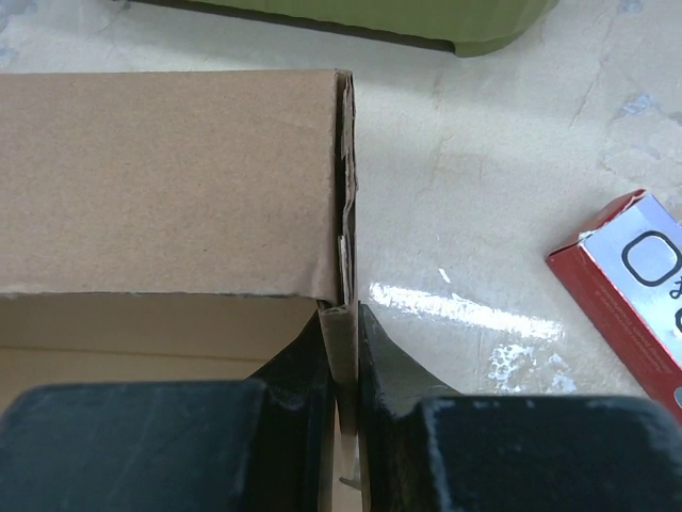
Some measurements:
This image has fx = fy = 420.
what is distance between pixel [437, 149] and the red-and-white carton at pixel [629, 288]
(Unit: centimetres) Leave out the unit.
12.8

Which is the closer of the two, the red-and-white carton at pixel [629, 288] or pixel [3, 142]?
pixel [3, 142]

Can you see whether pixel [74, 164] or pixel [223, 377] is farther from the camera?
pixel [223, 377]

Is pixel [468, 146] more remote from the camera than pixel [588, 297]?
yep

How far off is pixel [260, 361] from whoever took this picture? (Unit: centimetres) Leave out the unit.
23.5

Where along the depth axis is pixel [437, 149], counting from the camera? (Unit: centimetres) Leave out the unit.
25.7

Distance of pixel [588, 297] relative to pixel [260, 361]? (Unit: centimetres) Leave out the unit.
18.2

